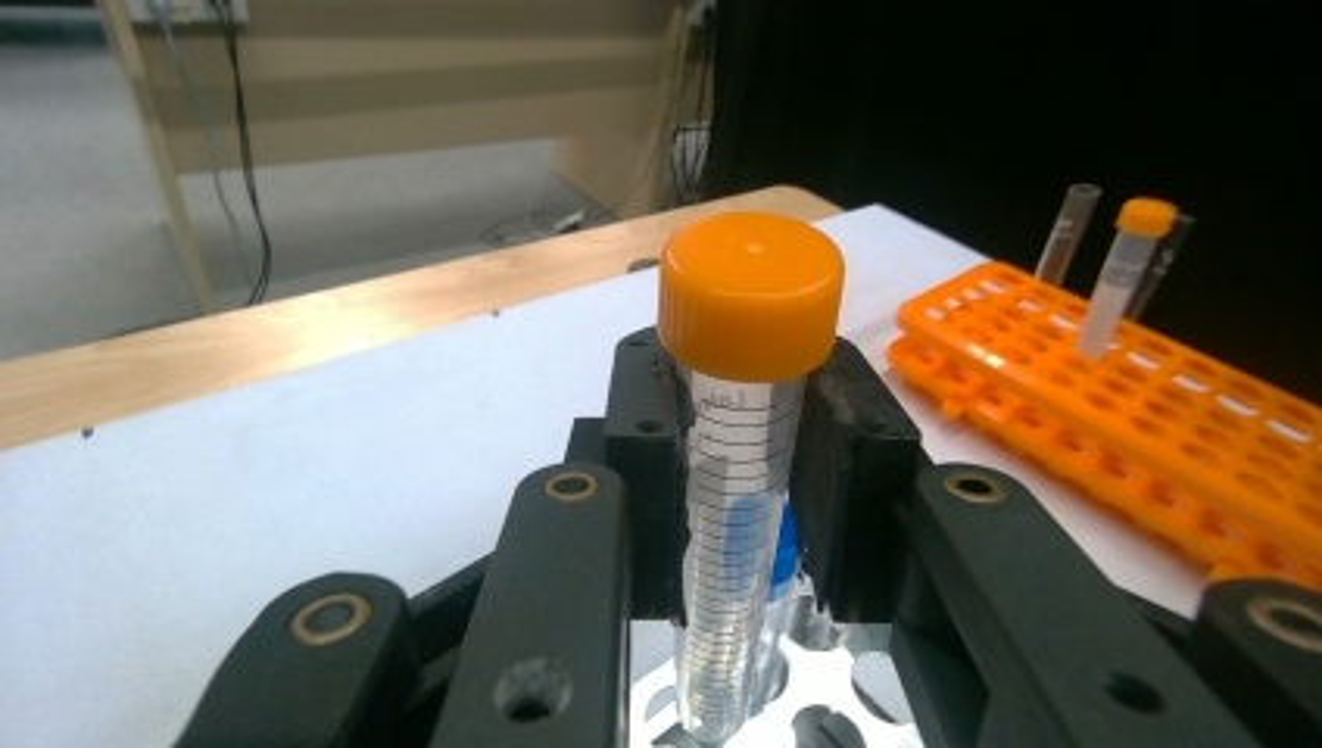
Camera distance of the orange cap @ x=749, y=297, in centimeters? roughly 7.8 centimeters
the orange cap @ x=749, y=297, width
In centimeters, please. roughly 2.2 centimeters
